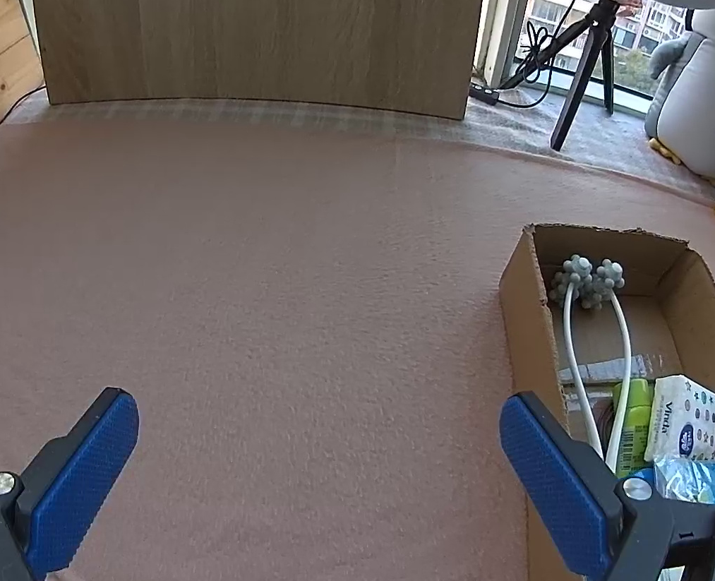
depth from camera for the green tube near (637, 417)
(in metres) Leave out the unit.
0.228

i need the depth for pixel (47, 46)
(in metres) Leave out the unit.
0.337

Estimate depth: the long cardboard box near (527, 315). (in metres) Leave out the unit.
0.247

